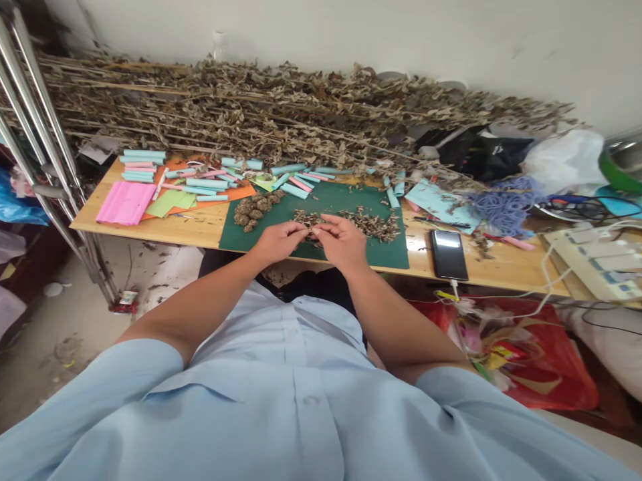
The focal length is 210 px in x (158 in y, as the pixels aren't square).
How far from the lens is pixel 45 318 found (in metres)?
0.677

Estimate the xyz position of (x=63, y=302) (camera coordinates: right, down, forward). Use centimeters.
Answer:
(-124.5, 41.0, 72.6)

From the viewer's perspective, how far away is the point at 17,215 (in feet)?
1.482

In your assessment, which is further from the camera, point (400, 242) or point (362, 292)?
point (400, 242)

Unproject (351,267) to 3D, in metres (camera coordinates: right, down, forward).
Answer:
(0.050, 0.067, 0.420)

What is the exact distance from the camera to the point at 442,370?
32.9 cm

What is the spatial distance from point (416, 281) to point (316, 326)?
123.9 cm

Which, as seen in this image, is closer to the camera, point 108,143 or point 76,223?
point 76,223

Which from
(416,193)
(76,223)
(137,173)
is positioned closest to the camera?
(76,223)

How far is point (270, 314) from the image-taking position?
41.7 cm

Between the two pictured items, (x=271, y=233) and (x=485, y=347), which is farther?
(x=485, y=347)

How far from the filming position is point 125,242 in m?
0.925

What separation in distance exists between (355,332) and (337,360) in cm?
24.9

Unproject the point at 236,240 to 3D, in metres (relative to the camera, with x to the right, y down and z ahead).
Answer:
(-0.191, 0.000, 0.453)

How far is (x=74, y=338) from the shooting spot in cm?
69.9

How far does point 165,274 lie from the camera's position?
0.937 metres

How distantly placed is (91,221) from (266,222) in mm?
400

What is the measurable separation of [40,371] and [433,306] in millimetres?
1666

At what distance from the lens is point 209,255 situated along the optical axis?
588 millimetres

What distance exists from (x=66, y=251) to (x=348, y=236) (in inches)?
51.72

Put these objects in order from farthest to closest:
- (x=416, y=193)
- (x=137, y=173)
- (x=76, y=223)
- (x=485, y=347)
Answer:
(x=485, y=347) → (x=416, y=193) → (x=137, y=173) → (x=76, y=223)

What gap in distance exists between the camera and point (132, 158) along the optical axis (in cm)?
42.5

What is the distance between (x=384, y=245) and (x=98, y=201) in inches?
27.48
